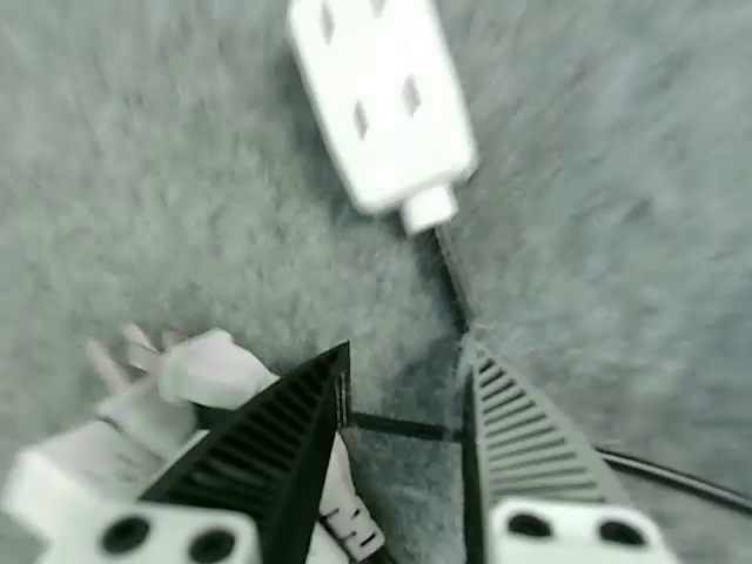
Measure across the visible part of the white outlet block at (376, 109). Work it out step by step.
Real size ≈ 3.2 cm
Opposite edges: (320, 128), (458, 83)
Apparent size = √((458 - 320)² + (128 - 83)²) = 145 px
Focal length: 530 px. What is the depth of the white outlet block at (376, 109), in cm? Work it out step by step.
Depth = focal length · real size / apparent size = 530 · 3.2 / 145 = 11.7 cm
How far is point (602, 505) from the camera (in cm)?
7.7
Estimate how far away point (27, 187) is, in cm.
16.1
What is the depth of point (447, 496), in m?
0.135
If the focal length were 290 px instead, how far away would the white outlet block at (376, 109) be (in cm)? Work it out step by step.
Depth = focal length · real size / apparent size = 290 · 3.2 / 145 = 6.4 cm
